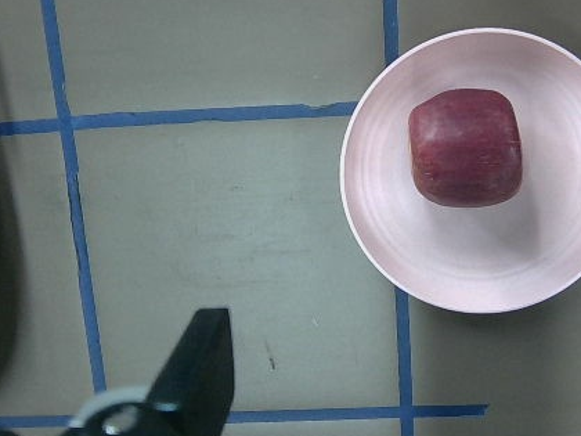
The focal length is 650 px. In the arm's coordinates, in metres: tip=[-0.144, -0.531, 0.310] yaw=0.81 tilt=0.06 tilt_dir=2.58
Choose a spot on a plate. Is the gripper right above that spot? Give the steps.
Plate: at (502, 258)
Spot straight below the gripper: (410, 169)
Error right in the image ≈ 0.067 m
Error up in the image ≈ -0.076 m
Image right, in the arm's axes = (cos(yaw), sin(yaw)) = (cos(0.81), sin(0.81)) = (0.689, 0.724)
Image up, in the arm's axes = (-sin(yaw), cos(yaw)) = (-0.724, 0.689)
Move = error right × image right + error up × image up = 0.067 × (0.689, 0.724) + (-0.076) × (-0.724, 0.689) = (0.101, -0.004) m
Goal = tip + move = (-0.144, -0.531) + (0.101, -0.004) = (-0.043, -0.535) m
Length of the move = √(0.101² + (-0.004)²) = 0.101 m
Lined up (within 0.02 m)? 0.101 ≥ 0.02, so no
